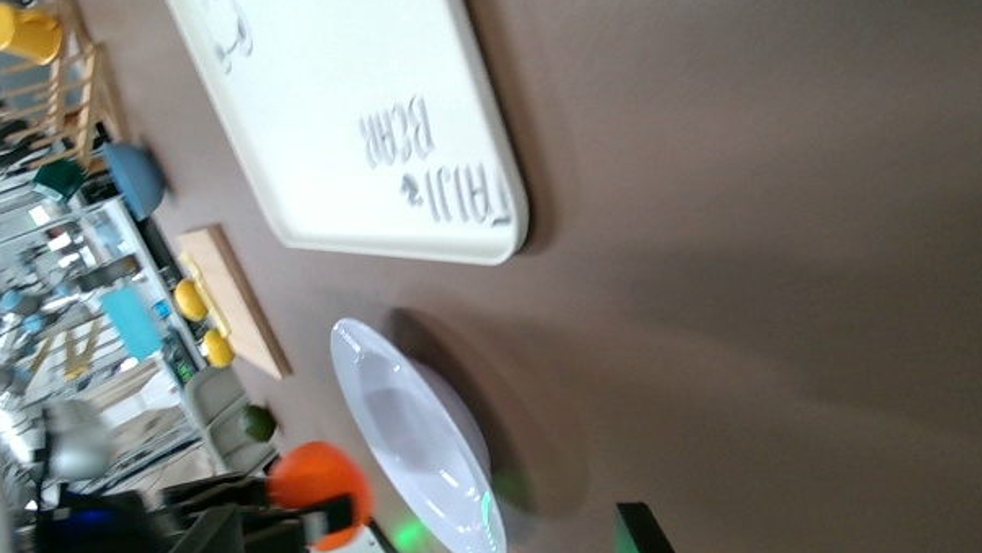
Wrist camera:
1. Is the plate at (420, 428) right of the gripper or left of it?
left
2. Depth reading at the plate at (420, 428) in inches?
20.4
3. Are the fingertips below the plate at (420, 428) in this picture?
yes
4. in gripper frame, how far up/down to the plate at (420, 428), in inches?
down 3.9
